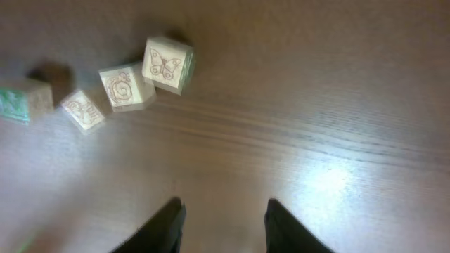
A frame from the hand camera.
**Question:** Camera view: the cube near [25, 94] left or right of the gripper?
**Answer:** Left, I think.

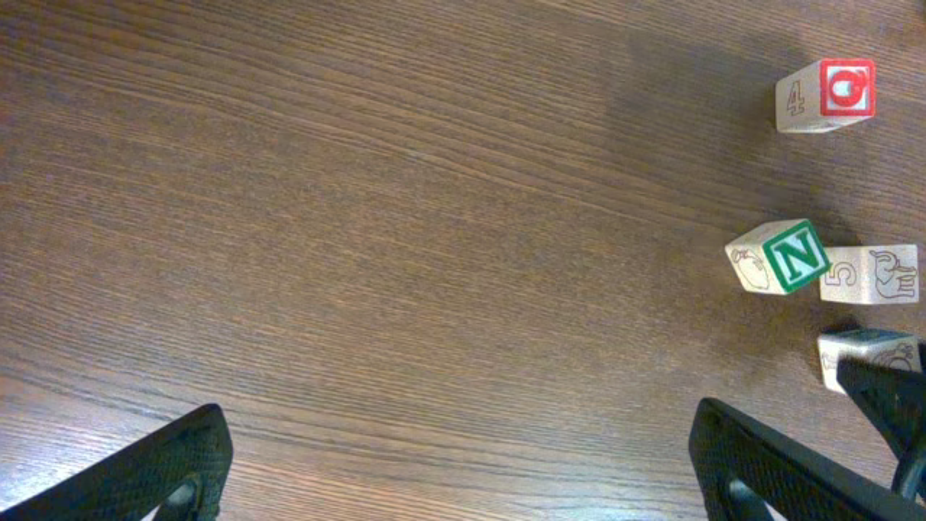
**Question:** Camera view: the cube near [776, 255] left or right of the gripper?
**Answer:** Right, I think.

